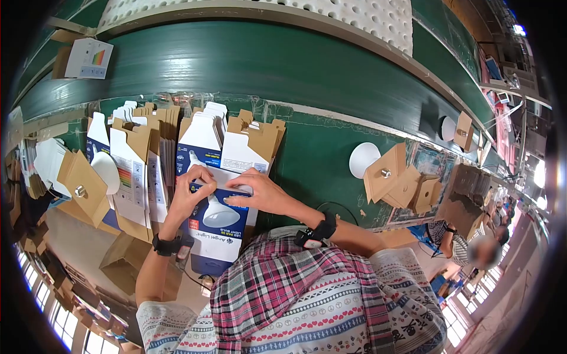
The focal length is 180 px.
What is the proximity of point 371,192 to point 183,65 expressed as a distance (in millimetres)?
606

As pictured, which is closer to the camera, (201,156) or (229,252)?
(229,252)

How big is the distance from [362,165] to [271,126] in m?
0.308

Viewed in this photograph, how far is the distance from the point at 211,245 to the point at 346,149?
449 millimetres

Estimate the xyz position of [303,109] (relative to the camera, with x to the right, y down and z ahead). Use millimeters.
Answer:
(60, -158, 454)

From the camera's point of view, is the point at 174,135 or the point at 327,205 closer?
the point at 174,135

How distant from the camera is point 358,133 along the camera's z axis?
50.3cm

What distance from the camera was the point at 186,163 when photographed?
1.367ft

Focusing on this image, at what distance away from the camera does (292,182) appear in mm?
527

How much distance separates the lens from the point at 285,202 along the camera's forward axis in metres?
0.336

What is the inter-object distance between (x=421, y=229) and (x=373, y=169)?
128.7 centimetres

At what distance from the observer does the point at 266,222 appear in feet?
1.850

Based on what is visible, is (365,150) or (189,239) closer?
(189,239)

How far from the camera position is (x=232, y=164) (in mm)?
439

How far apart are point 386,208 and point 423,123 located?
37.3 centimetres

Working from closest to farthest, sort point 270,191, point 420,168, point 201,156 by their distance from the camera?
point 270,191 → point 201,156 → point 420,168

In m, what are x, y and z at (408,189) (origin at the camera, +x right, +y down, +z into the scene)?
(0.502, 0.079, 0.583)

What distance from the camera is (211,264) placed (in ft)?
1.275

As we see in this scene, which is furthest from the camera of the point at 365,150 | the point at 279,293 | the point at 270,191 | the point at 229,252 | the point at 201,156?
the point at 365,150

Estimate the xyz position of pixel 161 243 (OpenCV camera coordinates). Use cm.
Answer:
(-22.8, 14.2, 27.3)

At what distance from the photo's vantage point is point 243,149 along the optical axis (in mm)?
428

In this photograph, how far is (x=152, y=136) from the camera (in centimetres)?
33.2

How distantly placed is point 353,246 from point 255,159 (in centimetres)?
30.0
